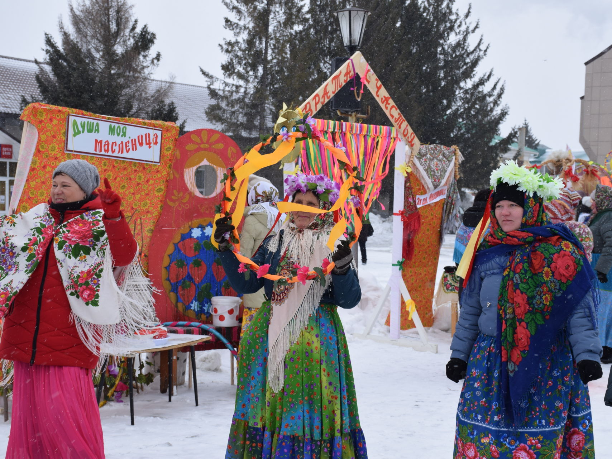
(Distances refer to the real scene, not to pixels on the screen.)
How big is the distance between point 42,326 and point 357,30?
5.54 metres

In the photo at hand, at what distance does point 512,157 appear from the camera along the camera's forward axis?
39.8 meters

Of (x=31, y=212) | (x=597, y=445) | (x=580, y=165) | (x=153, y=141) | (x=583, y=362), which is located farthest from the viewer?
(x=580, y=165)

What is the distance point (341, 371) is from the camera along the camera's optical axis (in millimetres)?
3026

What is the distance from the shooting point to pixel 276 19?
25.1 metres

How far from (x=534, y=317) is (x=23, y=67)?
28.5 meters

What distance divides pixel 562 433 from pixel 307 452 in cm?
113

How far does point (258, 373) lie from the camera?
3000 millimetres

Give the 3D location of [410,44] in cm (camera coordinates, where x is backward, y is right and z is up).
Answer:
(-2545, 423, 748)

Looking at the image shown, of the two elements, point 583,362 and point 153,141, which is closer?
point 583,362

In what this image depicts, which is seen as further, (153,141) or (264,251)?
(153,141)

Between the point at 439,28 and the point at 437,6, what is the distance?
868 millimetres

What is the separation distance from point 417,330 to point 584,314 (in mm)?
5007

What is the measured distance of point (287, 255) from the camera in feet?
10.2

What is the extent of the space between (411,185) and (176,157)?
3.24 metres

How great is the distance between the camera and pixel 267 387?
2.95m

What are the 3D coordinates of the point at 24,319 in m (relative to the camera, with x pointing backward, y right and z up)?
(-3.03, -1.34, -0.43)

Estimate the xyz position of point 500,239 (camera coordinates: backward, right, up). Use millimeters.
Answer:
(-2944, 912, -47)

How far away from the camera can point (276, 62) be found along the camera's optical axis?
81.3 feet

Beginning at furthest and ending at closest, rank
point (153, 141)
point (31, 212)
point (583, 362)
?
point (153, 141) > point (31, 212) > point (583, 362)

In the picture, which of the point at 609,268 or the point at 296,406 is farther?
the point at 609,268

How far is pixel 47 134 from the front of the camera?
16.4ft

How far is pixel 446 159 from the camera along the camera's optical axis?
8.01 metres
